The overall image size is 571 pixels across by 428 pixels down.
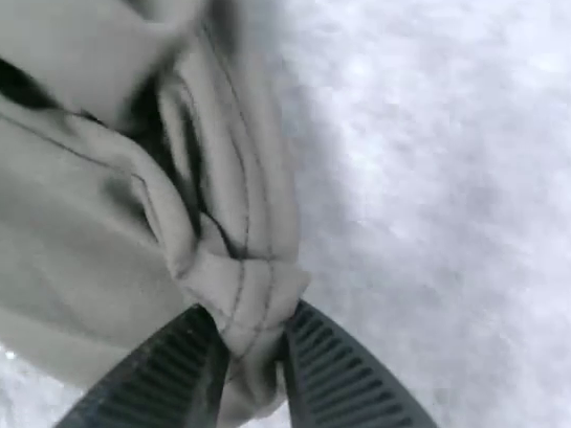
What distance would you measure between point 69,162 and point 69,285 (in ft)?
0.125

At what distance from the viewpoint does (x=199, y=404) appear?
9.0 centimetres

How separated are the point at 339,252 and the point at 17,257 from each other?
108 millimetres

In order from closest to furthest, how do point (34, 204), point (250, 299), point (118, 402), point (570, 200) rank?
point (118, 402)
point (250, 299)
point (34, 204)
point (570, 200)

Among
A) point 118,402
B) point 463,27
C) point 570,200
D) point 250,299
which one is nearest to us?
point 118,402

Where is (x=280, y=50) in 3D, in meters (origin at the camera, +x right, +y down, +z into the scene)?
(-0.002, -0.054, 0.156)

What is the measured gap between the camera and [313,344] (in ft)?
0.351

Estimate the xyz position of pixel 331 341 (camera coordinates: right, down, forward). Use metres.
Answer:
(0.011, 0.029, 0.107)

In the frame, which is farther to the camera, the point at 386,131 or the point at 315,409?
the point at 386,131

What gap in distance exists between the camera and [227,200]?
0.418 feet

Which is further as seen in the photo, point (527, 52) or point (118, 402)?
point (527, 52)

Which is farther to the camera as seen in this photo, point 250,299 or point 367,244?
point 367,244

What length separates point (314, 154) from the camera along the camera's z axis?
0.551ft

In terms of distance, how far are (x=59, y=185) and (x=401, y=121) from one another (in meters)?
0.116

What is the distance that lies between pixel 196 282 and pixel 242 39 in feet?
0.238

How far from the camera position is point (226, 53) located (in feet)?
0.460

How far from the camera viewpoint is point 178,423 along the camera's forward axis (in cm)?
8.4

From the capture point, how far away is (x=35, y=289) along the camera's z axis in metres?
0.146

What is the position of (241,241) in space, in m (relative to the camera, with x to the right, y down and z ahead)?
(-0.012, 0.007, 0.127)

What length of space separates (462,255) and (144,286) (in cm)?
12.3

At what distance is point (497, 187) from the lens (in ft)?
0.606

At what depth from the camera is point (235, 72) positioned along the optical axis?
0.462ft
